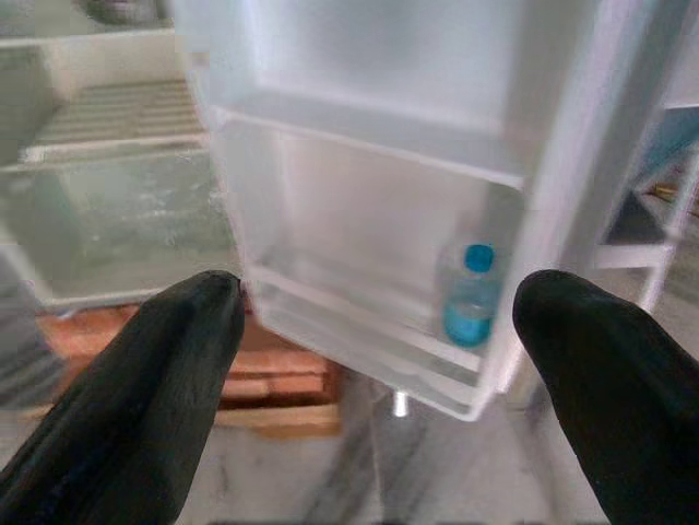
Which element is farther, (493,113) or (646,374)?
(493,113)

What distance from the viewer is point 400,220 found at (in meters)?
0.525

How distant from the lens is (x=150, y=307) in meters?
0.077

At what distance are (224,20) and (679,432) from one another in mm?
482

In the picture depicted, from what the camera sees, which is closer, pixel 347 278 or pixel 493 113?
pixel 493 113

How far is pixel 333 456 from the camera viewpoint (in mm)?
836

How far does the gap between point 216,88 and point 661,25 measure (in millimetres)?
373

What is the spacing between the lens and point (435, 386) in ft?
1.762

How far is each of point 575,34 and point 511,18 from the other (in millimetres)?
49

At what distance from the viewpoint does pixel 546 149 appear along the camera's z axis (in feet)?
0.992

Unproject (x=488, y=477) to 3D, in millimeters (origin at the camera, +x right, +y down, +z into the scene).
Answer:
(246, 389, 796)

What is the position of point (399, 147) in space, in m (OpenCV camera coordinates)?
(0.041, -0.100, 0.387)

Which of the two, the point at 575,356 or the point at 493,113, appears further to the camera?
the point at 493,113

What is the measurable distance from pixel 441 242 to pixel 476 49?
213mm

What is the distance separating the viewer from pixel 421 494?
780 millimetres

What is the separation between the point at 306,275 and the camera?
65.4 centimetres

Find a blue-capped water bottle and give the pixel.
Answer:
(471, 294)

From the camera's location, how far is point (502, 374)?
0.509 m
